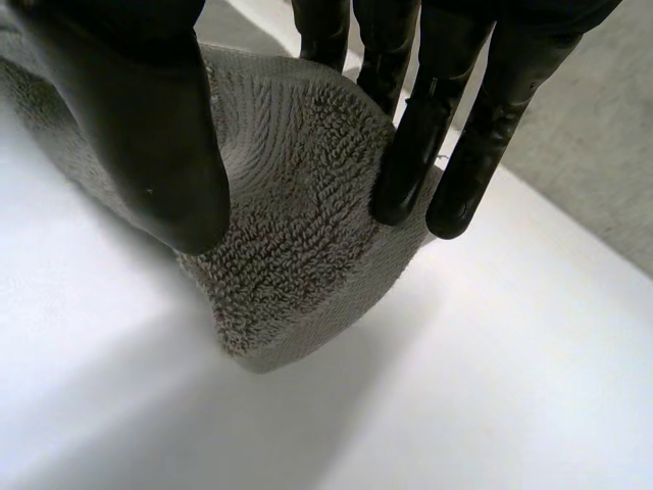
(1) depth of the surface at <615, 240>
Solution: Depth: 564 mm.
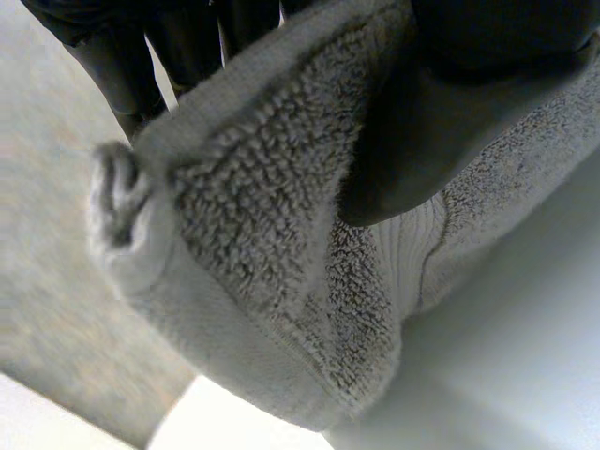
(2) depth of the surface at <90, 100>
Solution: Depth: 538 mm.
